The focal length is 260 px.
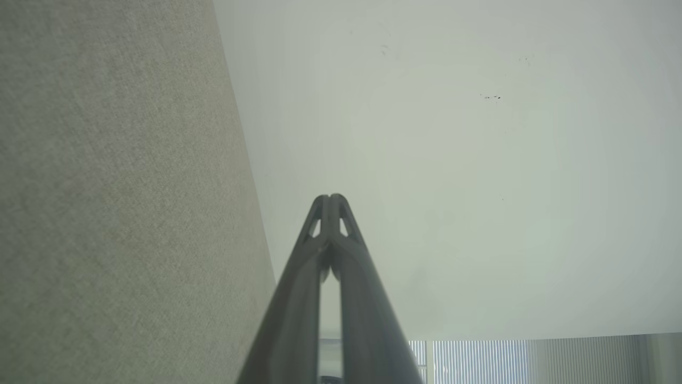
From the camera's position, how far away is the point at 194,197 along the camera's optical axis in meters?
0.225

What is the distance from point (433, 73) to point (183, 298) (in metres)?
0.563

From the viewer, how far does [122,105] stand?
0.152 m

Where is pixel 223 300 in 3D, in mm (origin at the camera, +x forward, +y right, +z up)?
(281, -126, -127)

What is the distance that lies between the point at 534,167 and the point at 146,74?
801 millimetres

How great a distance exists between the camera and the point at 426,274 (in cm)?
91.4

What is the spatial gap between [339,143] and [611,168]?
71.4 centimetres

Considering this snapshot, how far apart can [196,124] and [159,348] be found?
0.179 metres

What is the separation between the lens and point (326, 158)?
658 mm

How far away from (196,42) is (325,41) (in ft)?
1.105

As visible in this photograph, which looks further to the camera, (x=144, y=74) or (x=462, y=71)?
(x=462, y=71)

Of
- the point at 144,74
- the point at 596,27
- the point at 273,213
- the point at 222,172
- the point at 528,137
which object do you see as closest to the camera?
the point at 144,74

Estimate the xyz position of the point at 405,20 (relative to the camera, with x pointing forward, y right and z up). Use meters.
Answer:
(0.484, 0.126, 0.311)

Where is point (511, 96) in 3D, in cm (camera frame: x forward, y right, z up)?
(55.8, 37.8, 19.3)

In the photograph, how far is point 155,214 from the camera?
0.180 meters

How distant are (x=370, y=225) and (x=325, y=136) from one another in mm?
312

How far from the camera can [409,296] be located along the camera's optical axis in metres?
0.988

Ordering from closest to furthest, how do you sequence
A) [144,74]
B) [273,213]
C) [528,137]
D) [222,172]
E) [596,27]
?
[144,74] → [222,172] → [596,27] → [528,137] → [273,213]

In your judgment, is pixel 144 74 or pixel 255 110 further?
pixel 255 110

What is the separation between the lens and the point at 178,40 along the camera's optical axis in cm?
20.2

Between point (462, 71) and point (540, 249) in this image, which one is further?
point (540, 249)

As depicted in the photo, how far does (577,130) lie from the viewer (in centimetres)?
59.9

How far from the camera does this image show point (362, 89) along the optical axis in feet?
1.836
